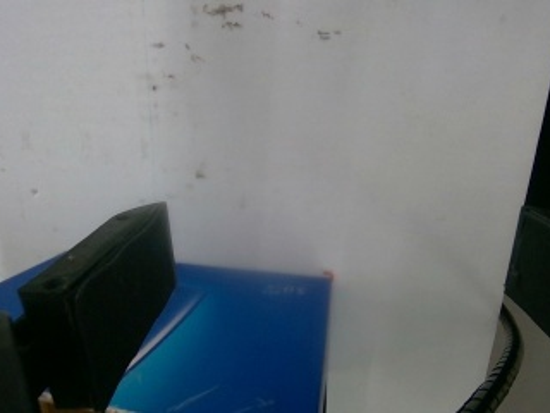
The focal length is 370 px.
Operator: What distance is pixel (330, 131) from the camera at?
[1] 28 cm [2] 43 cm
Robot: [1] 28 cm
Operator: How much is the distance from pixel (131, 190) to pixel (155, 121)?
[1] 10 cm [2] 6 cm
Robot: [2] 6 cm
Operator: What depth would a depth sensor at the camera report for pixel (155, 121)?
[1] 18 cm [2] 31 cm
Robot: [2] 31 cm
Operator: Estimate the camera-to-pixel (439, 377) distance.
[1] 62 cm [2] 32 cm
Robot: [2] 32 cm
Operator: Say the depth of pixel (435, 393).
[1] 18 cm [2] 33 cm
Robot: [2] 33 cm
